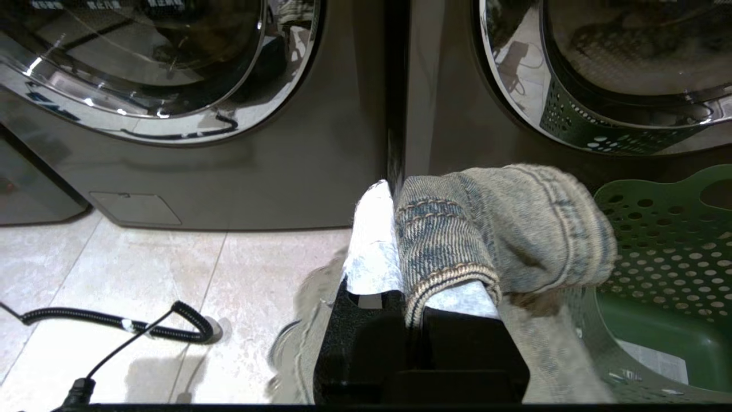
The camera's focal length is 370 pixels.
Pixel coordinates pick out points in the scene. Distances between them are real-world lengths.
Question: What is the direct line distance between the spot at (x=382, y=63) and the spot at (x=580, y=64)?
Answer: roughly 25.7 centimetres

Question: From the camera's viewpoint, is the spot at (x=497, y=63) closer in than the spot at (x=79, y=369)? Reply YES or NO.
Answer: YES

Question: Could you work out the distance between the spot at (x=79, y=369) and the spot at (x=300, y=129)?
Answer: roughly 62.0 centimetres

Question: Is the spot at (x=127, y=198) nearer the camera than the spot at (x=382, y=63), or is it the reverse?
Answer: the spot at (x=382, y=63)

